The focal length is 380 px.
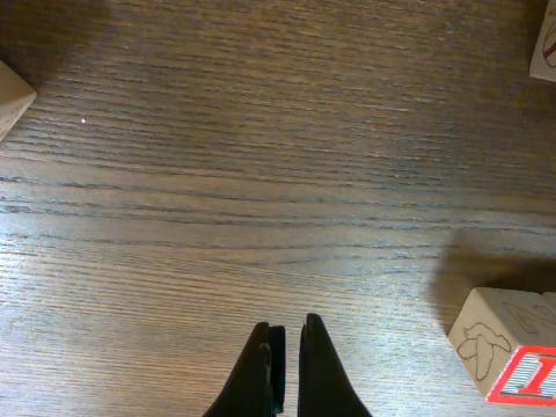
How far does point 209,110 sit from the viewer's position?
11.3 cm

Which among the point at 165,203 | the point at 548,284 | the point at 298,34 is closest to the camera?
the point at 298,34

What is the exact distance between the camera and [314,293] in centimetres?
14.7

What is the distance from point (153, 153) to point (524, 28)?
116 millimetres

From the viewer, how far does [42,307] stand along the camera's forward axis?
14.2cm

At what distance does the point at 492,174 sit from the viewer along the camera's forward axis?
12.8 centimetres

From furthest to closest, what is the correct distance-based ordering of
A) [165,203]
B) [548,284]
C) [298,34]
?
[548,284]
[165,203]
[298,34]

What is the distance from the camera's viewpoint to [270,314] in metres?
0.150

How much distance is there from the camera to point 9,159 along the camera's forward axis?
116 millimetres

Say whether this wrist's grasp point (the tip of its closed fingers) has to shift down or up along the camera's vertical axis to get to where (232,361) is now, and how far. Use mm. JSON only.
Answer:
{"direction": "down", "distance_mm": 32}

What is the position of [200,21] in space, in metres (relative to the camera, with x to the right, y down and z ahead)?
(-0.021, -0.051, 0.102)

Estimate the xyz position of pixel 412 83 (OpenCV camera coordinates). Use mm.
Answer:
(40, -37, 112)

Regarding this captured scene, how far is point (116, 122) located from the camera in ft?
0.370

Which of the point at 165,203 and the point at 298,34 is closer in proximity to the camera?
the point at 298,34

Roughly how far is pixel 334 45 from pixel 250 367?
8.7 cm

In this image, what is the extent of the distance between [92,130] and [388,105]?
91 mm

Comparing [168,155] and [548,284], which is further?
[548,284]

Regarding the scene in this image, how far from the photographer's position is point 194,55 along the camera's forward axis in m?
0.105

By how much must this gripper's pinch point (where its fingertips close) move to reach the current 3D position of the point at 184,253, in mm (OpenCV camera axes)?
(-32, -18, 40)

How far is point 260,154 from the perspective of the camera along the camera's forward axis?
0.394 ft

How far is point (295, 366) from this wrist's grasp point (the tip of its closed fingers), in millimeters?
80

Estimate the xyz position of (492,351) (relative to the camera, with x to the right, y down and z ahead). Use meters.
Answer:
(0.077, 0.052, 0.134)

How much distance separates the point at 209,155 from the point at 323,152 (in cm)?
3.7

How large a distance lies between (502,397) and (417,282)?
0.050 m

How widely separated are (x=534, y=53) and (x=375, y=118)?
48 millimetres

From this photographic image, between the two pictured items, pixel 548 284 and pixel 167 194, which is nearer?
pixel 167 194

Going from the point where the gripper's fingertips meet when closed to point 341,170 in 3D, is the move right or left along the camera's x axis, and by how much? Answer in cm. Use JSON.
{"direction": "right", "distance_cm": 2.2}
